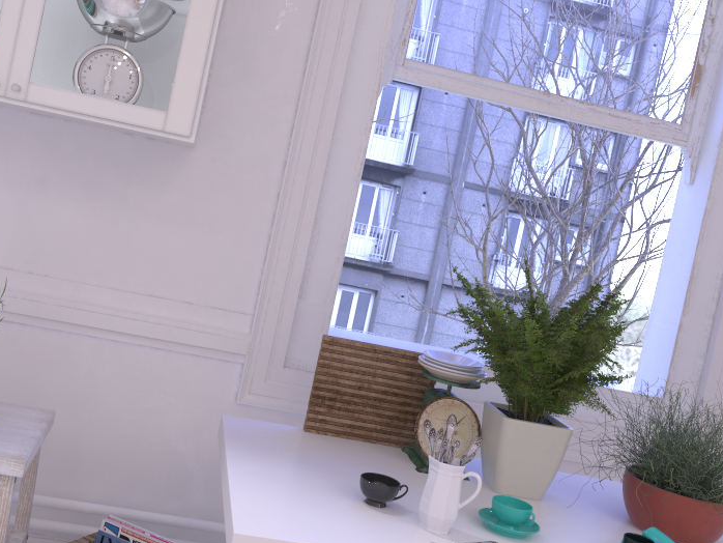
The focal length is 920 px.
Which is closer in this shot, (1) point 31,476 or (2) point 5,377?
(1) point 31,476

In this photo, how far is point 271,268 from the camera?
2467mm

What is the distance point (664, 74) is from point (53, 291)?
1.88 metres

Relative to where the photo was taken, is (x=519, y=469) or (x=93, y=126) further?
(x=93, y=126)

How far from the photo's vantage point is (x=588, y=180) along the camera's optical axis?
4.39m

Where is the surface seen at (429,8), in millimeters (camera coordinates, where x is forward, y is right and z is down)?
(2624, 196, -757)

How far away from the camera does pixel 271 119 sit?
243cm

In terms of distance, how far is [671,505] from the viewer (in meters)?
1.95

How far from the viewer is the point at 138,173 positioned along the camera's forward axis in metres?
2.39

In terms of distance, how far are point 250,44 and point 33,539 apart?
1.43 m

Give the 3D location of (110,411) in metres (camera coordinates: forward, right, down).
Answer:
(2.44, -0.67, 0.37)

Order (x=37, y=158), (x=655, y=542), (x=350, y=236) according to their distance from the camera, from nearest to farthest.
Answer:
(x=655, y=542), (x=37, y=158), (x=350, y=236)

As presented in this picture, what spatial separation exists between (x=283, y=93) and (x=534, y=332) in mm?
965

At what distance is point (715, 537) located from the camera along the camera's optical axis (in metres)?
1.98

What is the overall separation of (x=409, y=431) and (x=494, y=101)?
101cm

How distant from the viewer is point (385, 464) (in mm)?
2088

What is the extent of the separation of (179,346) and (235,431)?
0.44 m

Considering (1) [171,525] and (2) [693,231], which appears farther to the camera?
(2) [693,231]

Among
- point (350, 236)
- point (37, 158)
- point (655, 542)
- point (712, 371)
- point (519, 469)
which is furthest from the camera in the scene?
point (350, 236)

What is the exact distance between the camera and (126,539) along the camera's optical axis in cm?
218

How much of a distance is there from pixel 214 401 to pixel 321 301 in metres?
0.40

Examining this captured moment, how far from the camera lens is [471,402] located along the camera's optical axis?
2.64 meters

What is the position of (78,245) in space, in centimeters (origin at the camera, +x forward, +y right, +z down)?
(238, -74, -7)
